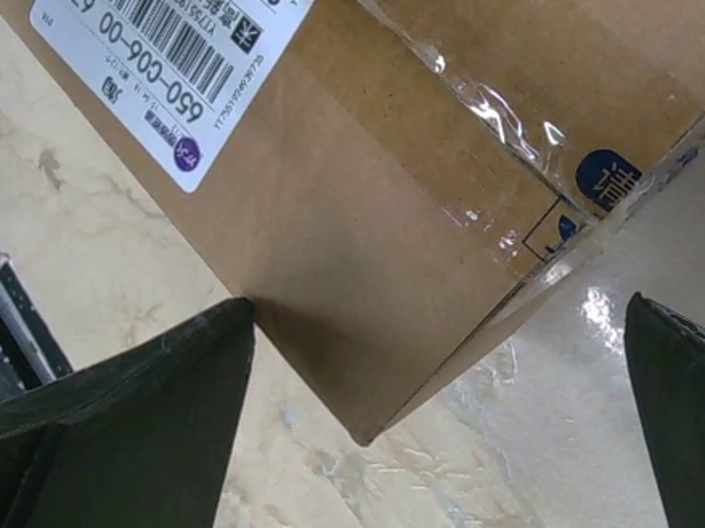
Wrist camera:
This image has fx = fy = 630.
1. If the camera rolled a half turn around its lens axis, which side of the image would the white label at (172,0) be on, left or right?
right
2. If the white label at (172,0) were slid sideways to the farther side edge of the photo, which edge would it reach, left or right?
right
